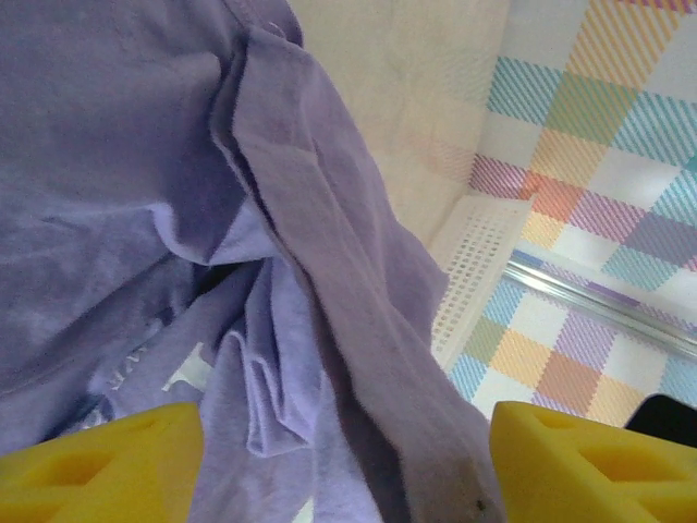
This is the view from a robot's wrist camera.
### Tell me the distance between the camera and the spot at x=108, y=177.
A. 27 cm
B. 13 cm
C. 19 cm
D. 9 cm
B

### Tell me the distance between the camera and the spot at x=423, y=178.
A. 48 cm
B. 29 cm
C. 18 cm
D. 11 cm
A

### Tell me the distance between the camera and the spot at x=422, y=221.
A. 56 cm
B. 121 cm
A

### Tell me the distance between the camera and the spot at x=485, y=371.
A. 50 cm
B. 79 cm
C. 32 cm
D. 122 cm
B

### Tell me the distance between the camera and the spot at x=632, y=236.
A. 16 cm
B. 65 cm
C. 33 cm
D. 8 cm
B

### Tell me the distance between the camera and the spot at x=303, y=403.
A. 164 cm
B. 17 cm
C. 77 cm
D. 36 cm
B

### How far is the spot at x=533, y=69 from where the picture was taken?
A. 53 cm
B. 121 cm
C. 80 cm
A

